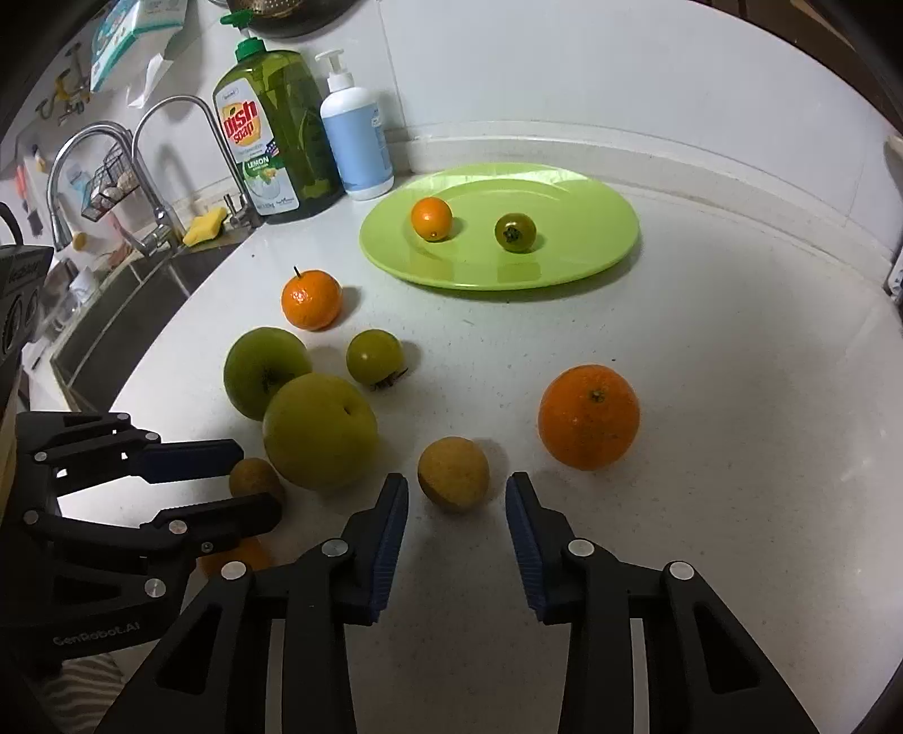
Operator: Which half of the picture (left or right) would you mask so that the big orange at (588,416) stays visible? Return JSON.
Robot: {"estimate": "left"}
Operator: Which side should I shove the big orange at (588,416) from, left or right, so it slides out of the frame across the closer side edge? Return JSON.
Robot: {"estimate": "left"}
